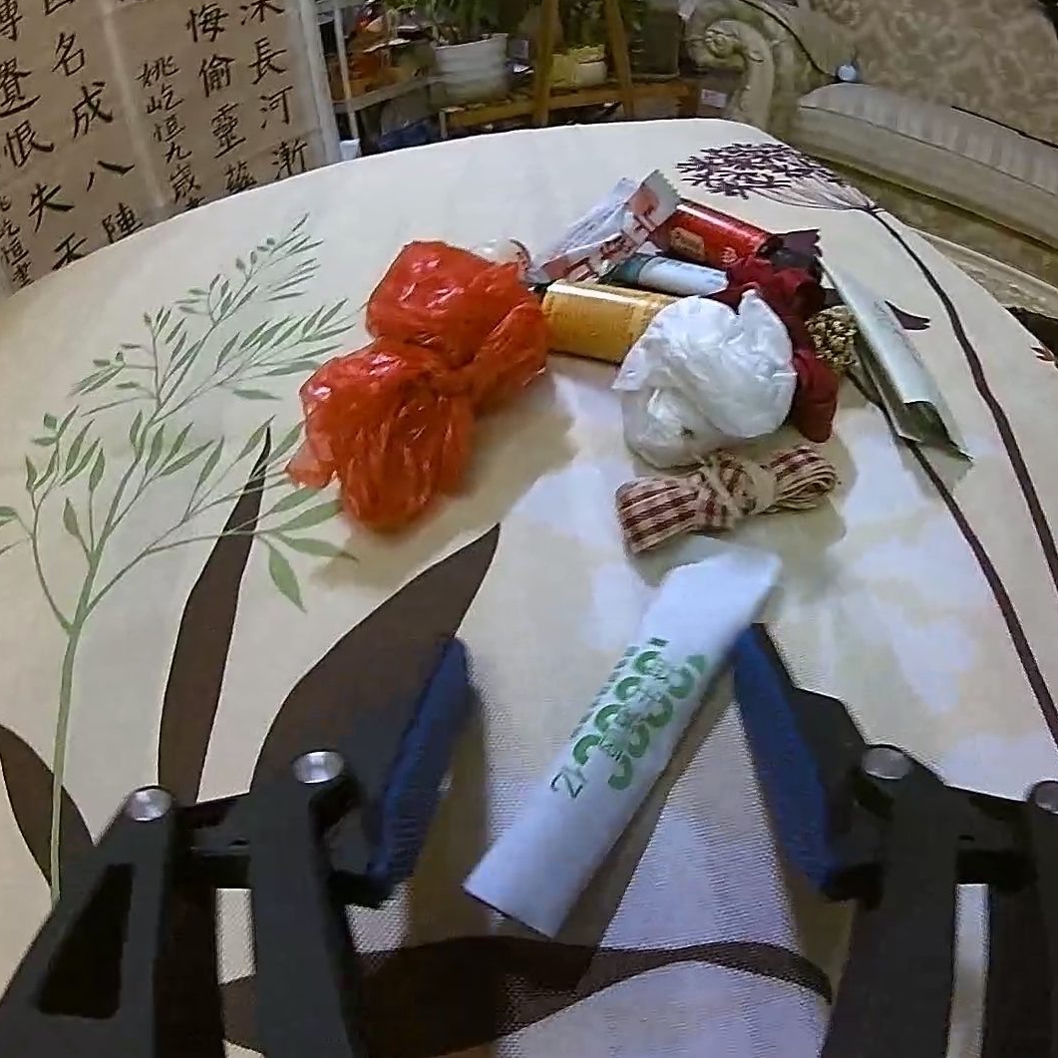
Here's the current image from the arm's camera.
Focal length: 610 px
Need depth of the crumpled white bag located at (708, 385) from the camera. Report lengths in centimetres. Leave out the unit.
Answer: 13.2
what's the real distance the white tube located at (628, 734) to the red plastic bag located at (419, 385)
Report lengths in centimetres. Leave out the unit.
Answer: 9.6
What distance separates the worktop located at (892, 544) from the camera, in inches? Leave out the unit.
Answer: 5.6
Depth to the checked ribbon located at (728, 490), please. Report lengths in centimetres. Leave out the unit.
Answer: 14.0
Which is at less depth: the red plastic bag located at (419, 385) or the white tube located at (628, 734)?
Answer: white tube
